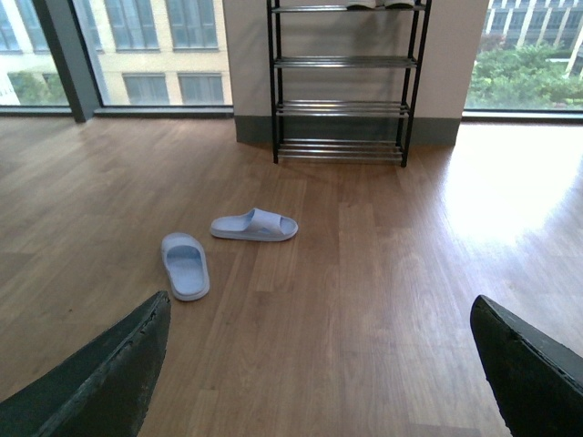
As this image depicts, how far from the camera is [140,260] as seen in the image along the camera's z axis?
925 millimetres

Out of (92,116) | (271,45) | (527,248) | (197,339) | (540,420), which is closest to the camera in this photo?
(540,420)

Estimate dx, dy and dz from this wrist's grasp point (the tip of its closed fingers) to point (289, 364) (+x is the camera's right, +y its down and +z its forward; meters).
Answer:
(-0.013, 0.241, 0.571)

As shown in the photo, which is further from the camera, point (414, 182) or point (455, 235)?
point (414, 182)

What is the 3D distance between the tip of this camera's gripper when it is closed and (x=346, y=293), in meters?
0.740

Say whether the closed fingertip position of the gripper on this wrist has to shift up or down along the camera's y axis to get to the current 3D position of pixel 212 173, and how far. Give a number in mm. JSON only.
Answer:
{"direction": "up", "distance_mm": 207}

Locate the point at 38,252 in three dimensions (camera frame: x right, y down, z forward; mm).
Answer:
(-672, 79, 955)

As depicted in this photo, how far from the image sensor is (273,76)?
1.256 metres

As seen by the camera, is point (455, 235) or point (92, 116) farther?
point (92, 116)

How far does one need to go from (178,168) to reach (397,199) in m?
0.812

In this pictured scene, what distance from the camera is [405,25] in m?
1.231

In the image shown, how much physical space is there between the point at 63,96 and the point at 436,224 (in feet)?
6.281

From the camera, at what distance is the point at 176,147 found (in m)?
1.564

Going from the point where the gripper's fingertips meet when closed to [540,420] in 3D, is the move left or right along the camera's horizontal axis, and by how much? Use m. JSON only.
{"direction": "right", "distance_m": 0.044}

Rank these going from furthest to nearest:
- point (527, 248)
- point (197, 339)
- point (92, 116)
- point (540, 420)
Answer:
point (92, 116), point (527, 248), point (197, 339), point (540, 420)

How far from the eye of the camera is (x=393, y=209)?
1126 millimetres

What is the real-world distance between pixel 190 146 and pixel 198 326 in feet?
3.379

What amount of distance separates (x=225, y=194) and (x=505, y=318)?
3.827 feet

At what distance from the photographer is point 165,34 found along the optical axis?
169.1 cm

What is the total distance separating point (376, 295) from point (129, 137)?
1.390 meters

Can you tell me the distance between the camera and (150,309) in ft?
0.290

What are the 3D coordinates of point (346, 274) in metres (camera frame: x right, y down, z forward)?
(0.131, 0.124, 0.872)

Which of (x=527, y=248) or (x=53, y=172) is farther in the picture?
(x=53, y=172)

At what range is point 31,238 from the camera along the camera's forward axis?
3.294 feet

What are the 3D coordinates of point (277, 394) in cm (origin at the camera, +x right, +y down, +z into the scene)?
(-2.5, 29.7, 62.5)

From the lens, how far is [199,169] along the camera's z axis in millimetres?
1375

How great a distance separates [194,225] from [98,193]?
422 mm
